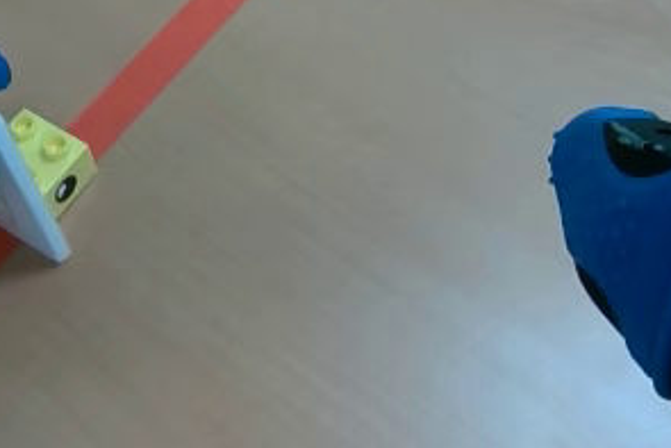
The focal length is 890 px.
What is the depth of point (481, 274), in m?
0.318
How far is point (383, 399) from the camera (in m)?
0.296
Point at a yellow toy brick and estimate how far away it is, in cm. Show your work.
Position in the image: (62, 162)
Endpoints: (35, 115), (76, 194)
Span in pixels = √((76 − 35)² + (194 − 115)²) = 89 px
Actual span ≈ 3.3 cm
Distance from the camera = focal length × actual span / span in pixels = 890 × 3.3 / 89 = 33.0 cm
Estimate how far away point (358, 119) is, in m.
0.353
